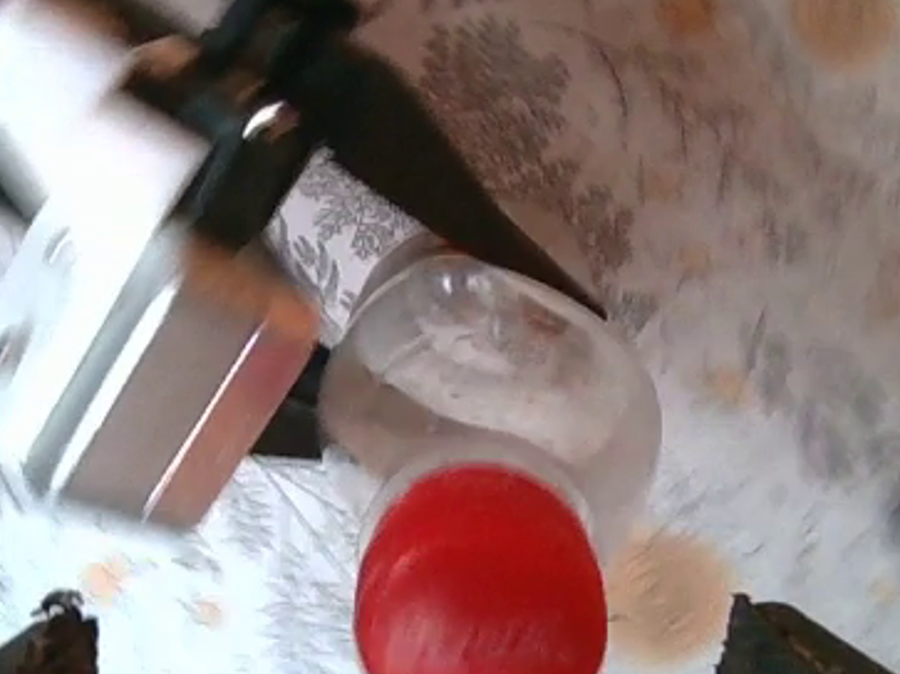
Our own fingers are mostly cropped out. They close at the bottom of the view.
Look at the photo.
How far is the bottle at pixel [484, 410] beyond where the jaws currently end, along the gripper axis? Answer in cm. 6 centimeters from the fingertips.
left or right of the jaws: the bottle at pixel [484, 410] Easy: right.
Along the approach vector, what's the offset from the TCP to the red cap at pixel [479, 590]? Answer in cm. 1 centimeter forward.
